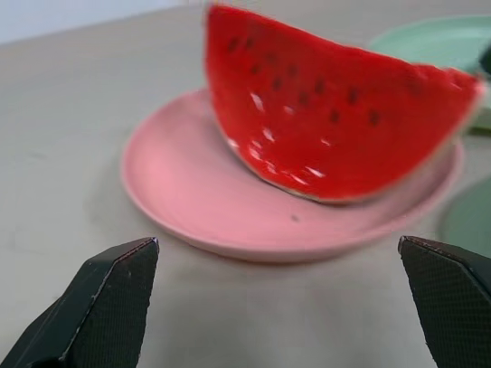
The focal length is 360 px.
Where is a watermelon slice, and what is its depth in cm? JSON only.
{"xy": [332, 121], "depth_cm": 19.2}
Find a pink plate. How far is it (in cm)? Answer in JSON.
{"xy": [184, 175], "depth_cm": 22.9}
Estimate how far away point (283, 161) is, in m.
0.213
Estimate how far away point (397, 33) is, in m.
0.325
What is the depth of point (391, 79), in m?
0.165
